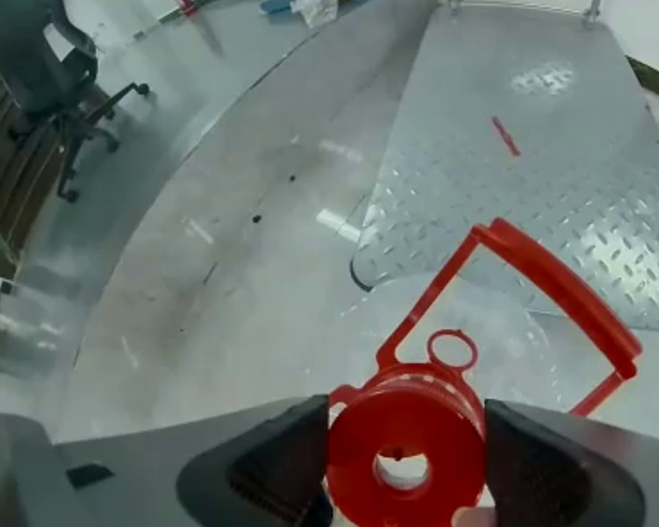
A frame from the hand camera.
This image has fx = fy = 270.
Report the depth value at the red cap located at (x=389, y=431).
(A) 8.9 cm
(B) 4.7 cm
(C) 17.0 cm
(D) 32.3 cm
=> (A) 8.9 cm
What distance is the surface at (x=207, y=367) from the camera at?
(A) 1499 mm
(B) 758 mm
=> (B) 758 mm
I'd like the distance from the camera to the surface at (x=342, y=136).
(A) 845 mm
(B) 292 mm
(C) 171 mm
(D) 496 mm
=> (A) 845 mm
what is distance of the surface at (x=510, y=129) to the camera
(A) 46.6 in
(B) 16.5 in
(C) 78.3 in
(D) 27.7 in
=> (B) 16.5 in
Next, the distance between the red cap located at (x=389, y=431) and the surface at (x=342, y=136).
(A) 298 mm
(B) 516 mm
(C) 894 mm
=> (C) 894 mm
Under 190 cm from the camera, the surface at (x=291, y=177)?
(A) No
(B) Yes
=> (B) Yes
